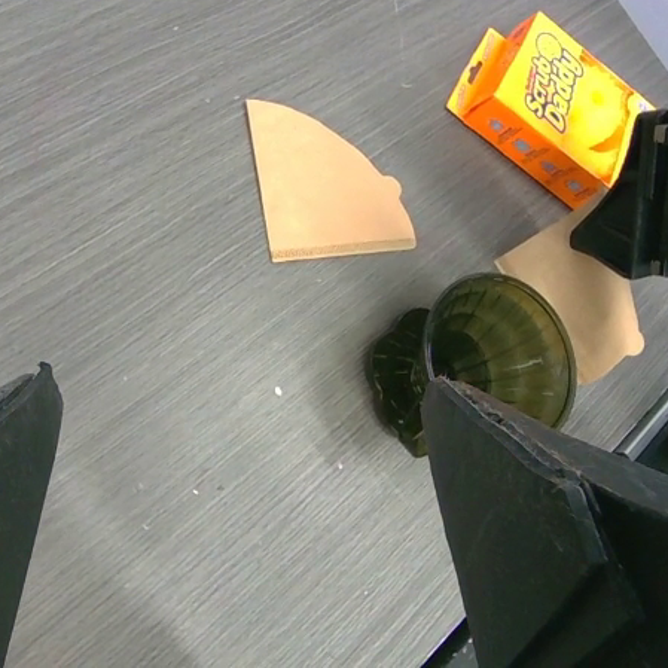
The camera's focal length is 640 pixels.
Which direction, left or right as seen in the image, should the dark green dripper be nudged to get it closer to the brown paper coffee filter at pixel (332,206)?
Answer:
left
If the brown paper coffee filter were removed, would the number of items to the left of the gripper, from the camera's view, go down?
Answer:
no
If the camera rolled a half turn around its lens axis, which side of the image would the dark green dripper be on, right or left?
Answer:
left
